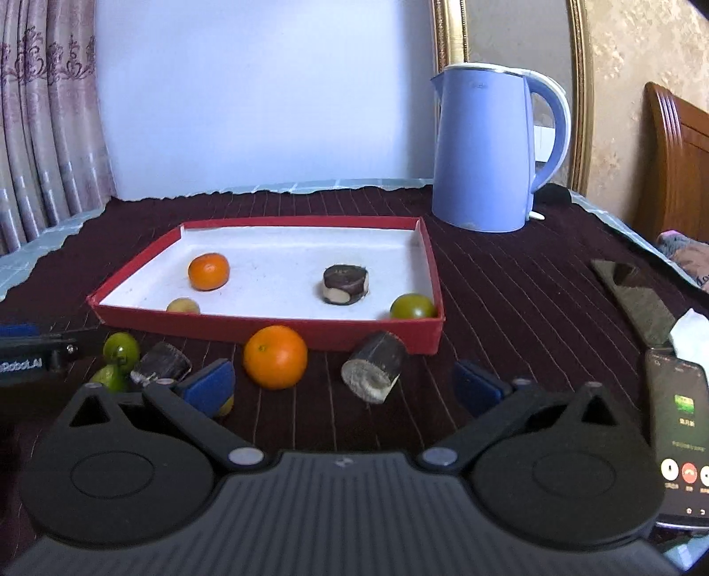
[request] Where along the depth axis is the spot at pixel column 411, row 169, counting from the camera (mm)?
[reply] 871
[request] How much further away from here is the pale blue kettle near column 483, row 150 than the dark maroon cloth near column 510, row 284 (mm)?
[reply] 81
[request] Relative to the camera, is the spot at pixel column 332, row 187 nearer than the red tray near column 421, row 336? Answer yes or no.
[reply] No
[request] Does the camera see the spot at pixel column 450, row 352 from a shorter distance than the spot at pixel column 562, row 48? Answer yes or no.
[reply] Yes
[request] Of the two, the spot at pixel column 429, row 324 and the spot at pixel column 336, row 278, which one is farther back?
[reply] spot at pixel column 336, row 278
[request] Estimate how far from the lens the spot at pixel column 141, row 228 is. [mm]
[reply] 522
